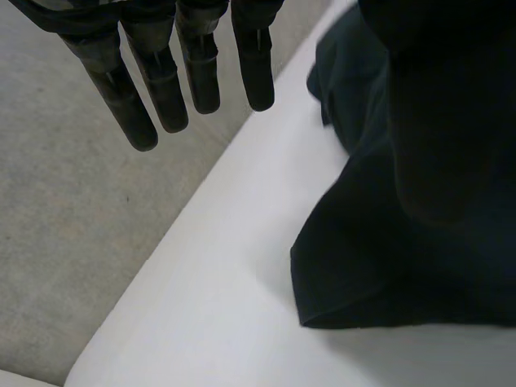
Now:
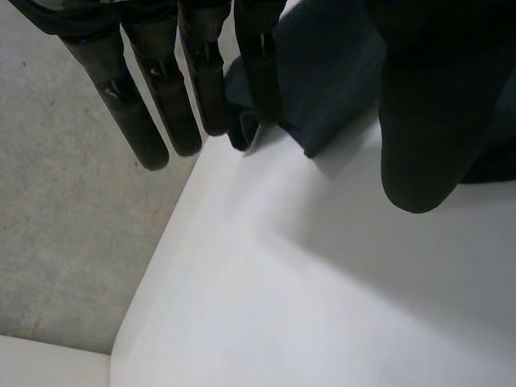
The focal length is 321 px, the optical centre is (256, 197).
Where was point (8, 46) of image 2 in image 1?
[27, 72]
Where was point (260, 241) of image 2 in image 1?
[243, 327]
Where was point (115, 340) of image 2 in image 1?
[70, 372]
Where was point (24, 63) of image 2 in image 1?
[38, 90]
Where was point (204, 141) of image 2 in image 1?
[197, 186]
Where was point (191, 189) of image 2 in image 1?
[177, 233]
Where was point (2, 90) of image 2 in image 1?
[10, 111]
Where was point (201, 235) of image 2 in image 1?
[183, 291]
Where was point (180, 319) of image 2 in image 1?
[151, 378]
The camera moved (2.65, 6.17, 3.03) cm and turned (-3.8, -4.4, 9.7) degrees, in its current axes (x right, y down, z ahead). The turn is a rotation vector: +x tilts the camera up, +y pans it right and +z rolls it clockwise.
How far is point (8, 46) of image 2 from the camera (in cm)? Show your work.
Match in image 1: (27, 72)
Lens distortion: small
Without the rotation = (27, 72) rotated by (3.8, 4.4, -9.7) degrees = (39, 92)
Shift in y = 92 − 46 = 46 px
Pixels from centre = 92 − 197 = -105 px
Depth = (focal length × move down − pixels from centre × move ahead) / shift = (321 × 6.17 − (-105) × 3.03) / 46 = (1980.57 − (-318.15)) / 46 = 2298.72 / 46 = 50.0 cm
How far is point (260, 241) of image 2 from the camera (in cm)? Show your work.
Match in image 1: (243, 327)
Lens distortion: small
Without the rotation = (243, 327) rotated by (3.8, 4.4, -9.7) degrees = (287, 301)
Shift in y = 301 − 241 = 60 px
Pixels from centre = 301 − 197 = 104 px
Depth = (focal length × move down − pixels from centre × move ahead) / shift = (321 × 6.17 − 104 × 3.03) / 60 = (1980.57 − 315.12) / 60 = 1665.45 / 60 = 27.8 cm
